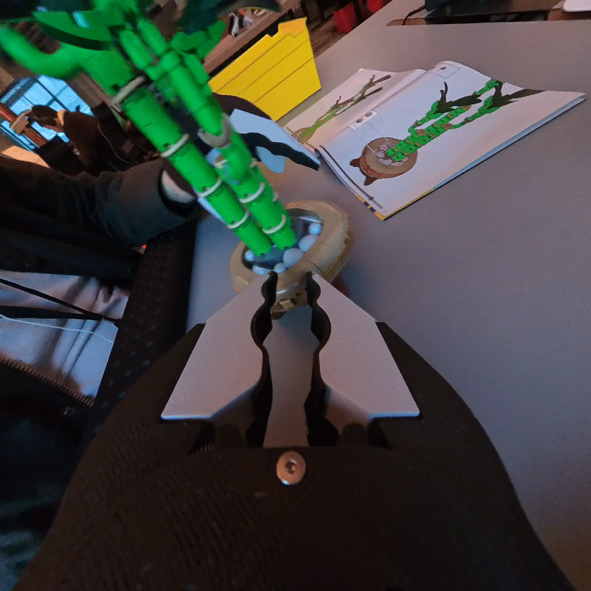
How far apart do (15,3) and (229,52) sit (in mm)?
1779

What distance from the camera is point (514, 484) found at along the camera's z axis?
4.14 inches

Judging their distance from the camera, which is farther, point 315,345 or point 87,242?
point 87,242

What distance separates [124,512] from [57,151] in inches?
132.99

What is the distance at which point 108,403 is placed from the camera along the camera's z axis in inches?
9.04

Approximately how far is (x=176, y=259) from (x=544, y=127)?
393mm

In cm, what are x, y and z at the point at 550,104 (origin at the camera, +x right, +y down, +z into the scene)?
(21.1, -15.8, 20.6)

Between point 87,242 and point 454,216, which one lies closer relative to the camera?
point 454,216

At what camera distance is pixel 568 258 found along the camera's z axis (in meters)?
0.141

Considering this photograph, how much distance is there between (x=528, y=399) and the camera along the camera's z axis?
0.385 ft

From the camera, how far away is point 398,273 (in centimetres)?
18.8

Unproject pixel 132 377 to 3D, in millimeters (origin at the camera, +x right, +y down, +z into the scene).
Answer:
(-153, 77, 232)

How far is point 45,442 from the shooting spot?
0.841 ft

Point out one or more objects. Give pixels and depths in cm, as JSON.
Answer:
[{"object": "pot", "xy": [332, 249], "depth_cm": 16.2}]

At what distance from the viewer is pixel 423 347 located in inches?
5.95

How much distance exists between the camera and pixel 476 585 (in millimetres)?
37

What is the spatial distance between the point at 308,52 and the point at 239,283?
20.46 inches

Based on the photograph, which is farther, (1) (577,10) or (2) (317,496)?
(1) (577,10)
